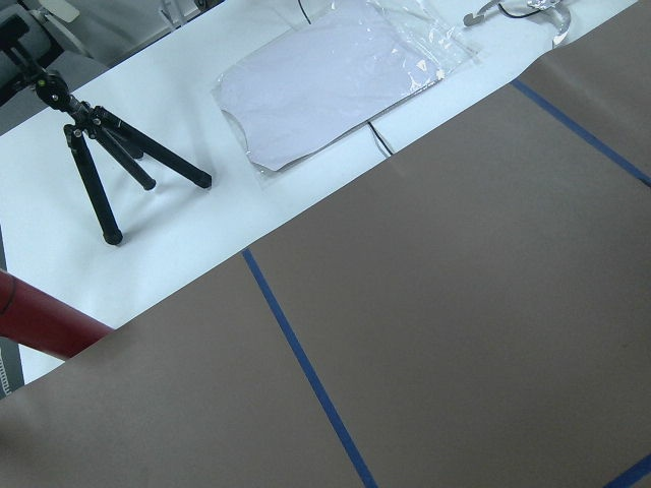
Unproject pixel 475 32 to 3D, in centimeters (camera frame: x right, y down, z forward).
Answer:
(25.6, -36.8, 80.8)

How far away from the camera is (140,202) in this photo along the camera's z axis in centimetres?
81.0

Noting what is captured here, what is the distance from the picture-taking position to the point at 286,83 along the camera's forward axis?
2.808ft

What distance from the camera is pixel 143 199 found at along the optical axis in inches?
31.97

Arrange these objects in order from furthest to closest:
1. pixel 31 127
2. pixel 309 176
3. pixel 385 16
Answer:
pixel 31 127
pixel 385 16
pixel 309 176

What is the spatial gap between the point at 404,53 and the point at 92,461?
0.752 m

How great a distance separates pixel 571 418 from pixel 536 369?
1.89 inches

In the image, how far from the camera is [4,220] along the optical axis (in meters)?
0.879

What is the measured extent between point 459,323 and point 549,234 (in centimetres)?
13.6

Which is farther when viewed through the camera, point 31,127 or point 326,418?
point 31,127

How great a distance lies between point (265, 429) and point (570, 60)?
1.866 feet

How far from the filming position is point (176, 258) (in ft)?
2.402

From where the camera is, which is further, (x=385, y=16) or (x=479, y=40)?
(x=385, y=16)

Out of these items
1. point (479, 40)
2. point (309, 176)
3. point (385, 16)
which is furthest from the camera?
point (385, 16)

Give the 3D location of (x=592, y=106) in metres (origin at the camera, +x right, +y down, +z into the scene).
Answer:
(0.312, -0.165, 0.553)

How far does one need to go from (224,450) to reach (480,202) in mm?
377

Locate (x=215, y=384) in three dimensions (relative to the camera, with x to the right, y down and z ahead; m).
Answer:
(-0.118, 0.148, 0.506)

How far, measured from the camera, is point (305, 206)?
719mm

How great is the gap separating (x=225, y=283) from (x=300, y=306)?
103mm

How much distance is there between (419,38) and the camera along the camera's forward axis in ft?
2.731

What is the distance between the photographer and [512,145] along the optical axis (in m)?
0.555

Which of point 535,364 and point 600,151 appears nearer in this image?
point 535,364

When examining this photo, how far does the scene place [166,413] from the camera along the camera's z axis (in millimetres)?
504
